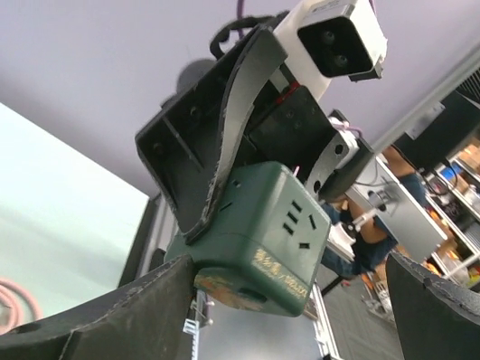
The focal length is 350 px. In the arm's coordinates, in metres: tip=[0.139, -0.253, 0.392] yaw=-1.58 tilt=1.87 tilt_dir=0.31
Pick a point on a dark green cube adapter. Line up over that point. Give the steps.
Dark green cube adapter: at (259, 251)
Spot straight below the gripper: (287, 258)
Error right in the picture ≈ -0.016 m
Error up in the picture ≈ -0.014 m
Picture right, in the arm's axes = (cos(yaw), sin(yaw)) = (cos(-1.58), sin(-1.58)) = (-0.009, -1.000)
Picture up, in the arm's axes = (-sin(yaw), cos(yaw)) = (1.000, -0.009)
Move = error right · picture right + error up · picture up = -0.016 · (-0.009, -1.000) + (-0.014) · (1.000, -0.009) = (-0.014, 0.016) m
Target = tip + move = (0.139, -0.253) + (-0.014, 0.016) = (0.125, -0.237) m
Length of the move = √((-0.014)² + 0.016²) = 0.021 m
Lined up before moving (within 0.02 m)? 0.021 ≥ 0.02, so no
